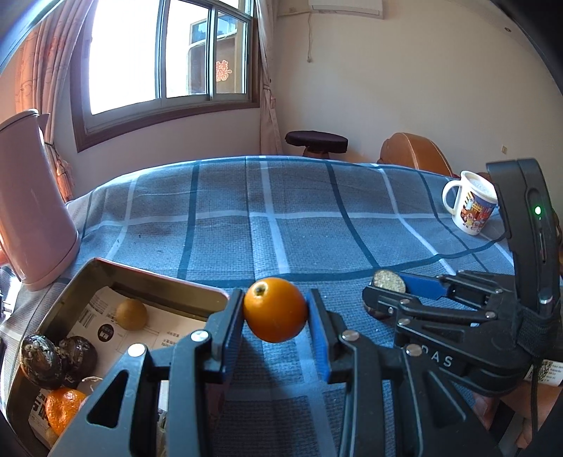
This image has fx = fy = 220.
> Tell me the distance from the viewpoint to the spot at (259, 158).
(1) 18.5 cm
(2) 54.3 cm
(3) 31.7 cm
3
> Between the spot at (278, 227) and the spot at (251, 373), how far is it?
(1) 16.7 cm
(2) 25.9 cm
1
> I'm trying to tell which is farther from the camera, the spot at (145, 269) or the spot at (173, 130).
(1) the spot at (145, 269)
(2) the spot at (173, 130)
2
